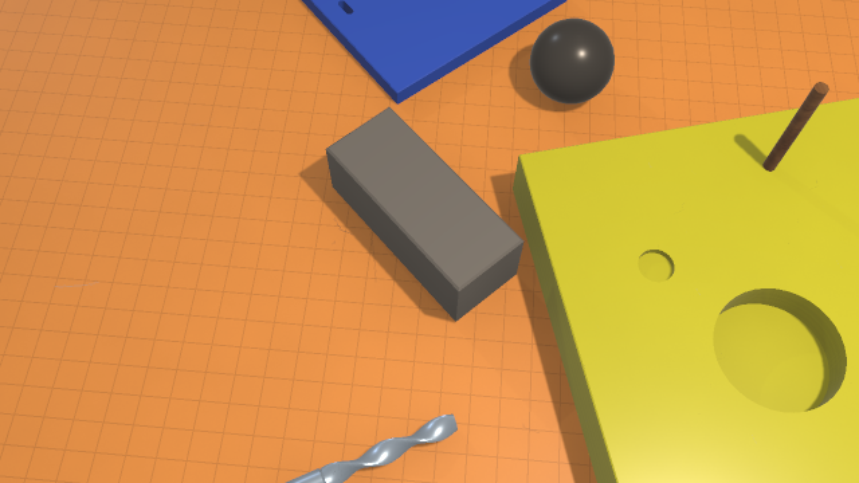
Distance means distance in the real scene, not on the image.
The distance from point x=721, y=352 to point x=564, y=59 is 5.7 in.
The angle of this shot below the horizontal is 63°.
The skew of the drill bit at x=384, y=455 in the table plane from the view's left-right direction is 24°.
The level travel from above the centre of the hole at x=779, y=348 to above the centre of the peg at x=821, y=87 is 3.3 in.
